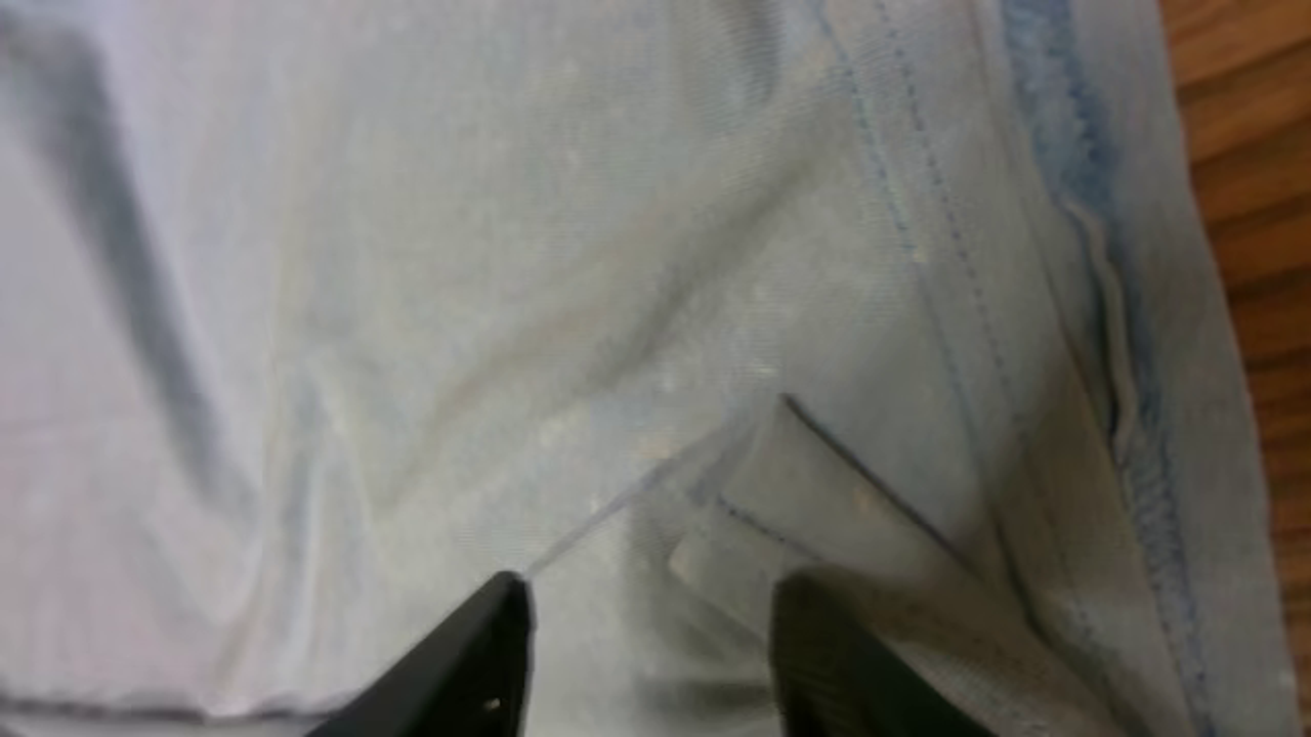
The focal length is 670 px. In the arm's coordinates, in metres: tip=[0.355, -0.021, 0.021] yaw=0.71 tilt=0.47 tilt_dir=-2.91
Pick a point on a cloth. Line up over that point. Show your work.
Cloth: pixel (443, 252)
Going straight down, the gripper lands at: (719, 522)
Offset right in the picture ≈ -0.063 m
Offset up in the picture ≈ 0.048 m
Picture right, in the arm's axes = (cos(yaw), sin(yaw)) = (cos(0.71), sin(0.71)) = (0.758, 0.652)
Picture up, in the arm's axes = (-sin(yaw), cos(yaw)) = (-0.652, 0.758)
Move = offset right × picture right + offset up × picture up = -0.063 × (0.758, 0.652) + 0.048 × (-0.652, 0.758) = (-0.079, -0.005) m
Goal = tip + move = (0.355, -0.021) + (-0.079, -0.005) = (0.276, -0.026) m
Distance to move = √((-0.079)² + (-0.005)²) = 0.079 m
Lined up before moving (within 0.02 m)? 0.079 ≥ 0.02, so no
